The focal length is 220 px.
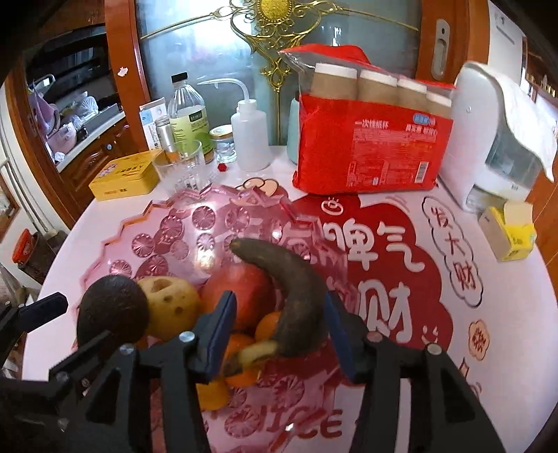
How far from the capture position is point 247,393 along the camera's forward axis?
139 millimetres

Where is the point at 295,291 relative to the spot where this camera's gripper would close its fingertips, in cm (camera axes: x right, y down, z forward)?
(0.9, -0.1, 1.2)

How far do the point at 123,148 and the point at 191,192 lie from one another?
57.21 inches

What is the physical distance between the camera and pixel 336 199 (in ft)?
1.055

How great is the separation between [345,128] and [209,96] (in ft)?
1.030

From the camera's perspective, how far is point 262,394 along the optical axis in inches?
5.28

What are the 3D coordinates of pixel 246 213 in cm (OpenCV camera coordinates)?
(-3.7, -2.9, 23.3)

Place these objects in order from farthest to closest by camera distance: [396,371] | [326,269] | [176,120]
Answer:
[176,120] → [326,269] → [396,371]

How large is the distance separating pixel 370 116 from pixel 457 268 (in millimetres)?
247

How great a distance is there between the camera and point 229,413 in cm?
12.1

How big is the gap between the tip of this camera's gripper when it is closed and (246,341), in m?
0.051

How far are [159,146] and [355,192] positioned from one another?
43.8cm

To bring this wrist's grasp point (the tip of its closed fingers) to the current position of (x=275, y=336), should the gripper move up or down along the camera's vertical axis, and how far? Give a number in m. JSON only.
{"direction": "down", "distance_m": 0.021}

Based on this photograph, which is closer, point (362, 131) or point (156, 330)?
point (156, 330)

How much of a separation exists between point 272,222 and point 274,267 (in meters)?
0.064

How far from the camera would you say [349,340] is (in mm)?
77

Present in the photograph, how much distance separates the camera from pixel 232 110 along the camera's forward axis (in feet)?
1.273

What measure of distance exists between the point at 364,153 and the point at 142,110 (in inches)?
18.64

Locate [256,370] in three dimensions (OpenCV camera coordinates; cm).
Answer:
(-1.7, 9.6, 13.6)

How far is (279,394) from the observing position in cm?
12.7

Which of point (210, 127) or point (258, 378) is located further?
point (210, 127)

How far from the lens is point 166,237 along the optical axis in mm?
234

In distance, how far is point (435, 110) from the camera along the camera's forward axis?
0.221 meters

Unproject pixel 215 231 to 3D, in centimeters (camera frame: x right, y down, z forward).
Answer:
(-7.6, -0.9, 24.4)

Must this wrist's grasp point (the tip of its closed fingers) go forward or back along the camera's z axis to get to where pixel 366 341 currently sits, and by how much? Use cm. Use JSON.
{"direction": "back", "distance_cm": 5.6}

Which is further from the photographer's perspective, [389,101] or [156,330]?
[389,101]

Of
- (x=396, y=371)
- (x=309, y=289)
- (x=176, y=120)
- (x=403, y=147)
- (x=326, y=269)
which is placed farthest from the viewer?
(x=176, y=120)
